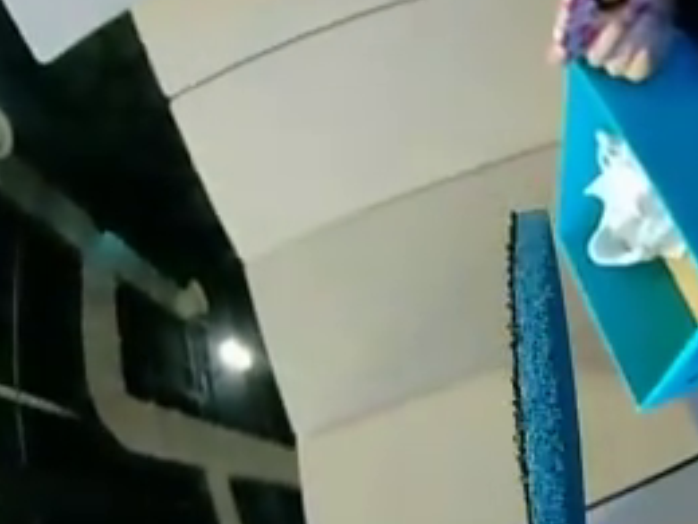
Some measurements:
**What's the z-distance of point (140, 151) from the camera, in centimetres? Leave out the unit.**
500.8

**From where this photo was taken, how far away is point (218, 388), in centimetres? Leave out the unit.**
617.4

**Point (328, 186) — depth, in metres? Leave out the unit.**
2.423

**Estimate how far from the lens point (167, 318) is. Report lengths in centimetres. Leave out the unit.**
591.4

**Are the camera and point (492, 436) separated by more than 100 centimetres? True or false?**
True.

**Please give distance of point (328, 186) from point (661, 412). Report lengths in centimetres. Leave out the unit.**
161.1

